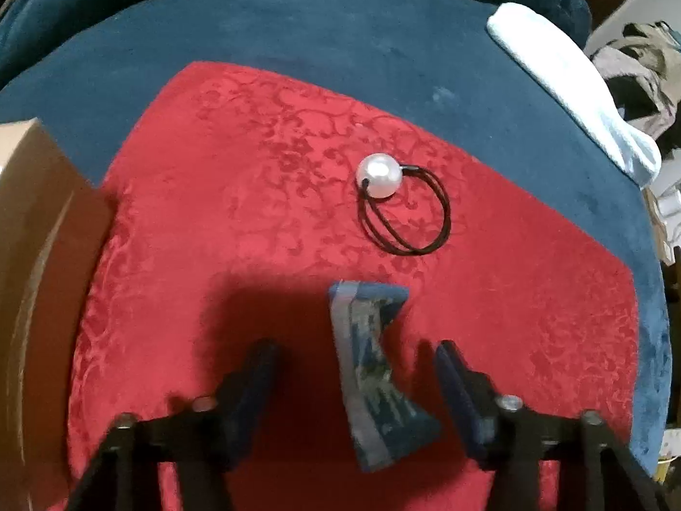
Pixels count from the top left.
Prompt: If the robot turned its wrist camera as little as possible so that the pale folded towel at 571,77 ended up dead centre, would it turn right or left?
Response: Right.

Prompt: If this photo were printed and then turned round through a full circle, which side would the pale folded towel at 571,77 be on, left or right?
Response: Right.

